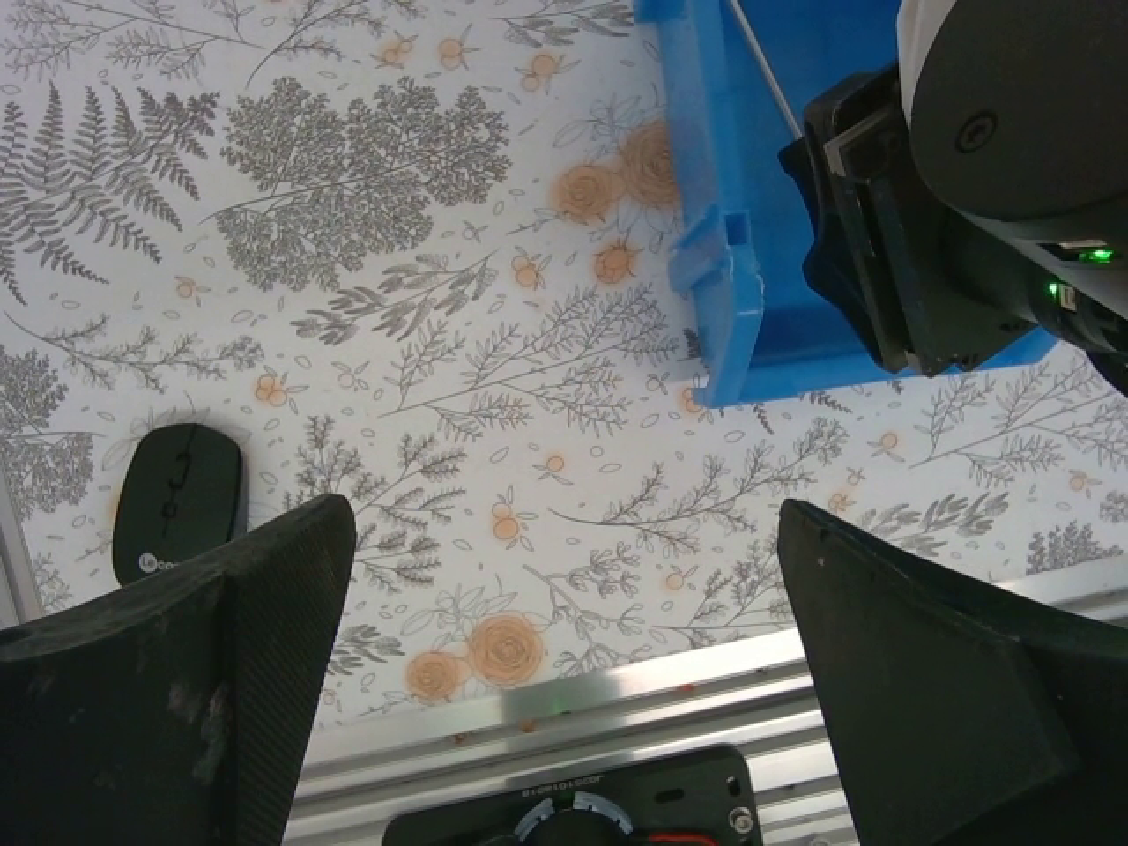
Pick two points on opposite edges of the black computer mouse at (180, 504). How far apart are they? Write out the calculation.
True size ~ 5.8 cm
Edge pixels: (120, 504), (245, 504)
Apparent size = 245 - 120 = 125 px
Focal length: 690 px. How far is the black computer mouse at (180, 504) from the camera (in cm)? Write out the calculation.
Depth = focal length * true size / apparent size = 690 * 5.8 / 125 = 32.0 cm
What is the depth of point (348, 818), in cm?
37.3
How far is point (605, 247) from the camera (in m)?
0.36
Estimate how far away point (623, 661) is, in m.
0.37
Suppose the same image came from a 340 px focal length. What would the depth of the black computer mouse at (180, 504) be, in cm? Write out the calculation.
Depth = focal length * true size / apparent size = 340 * 5.8 / 125 = 15.8 cm
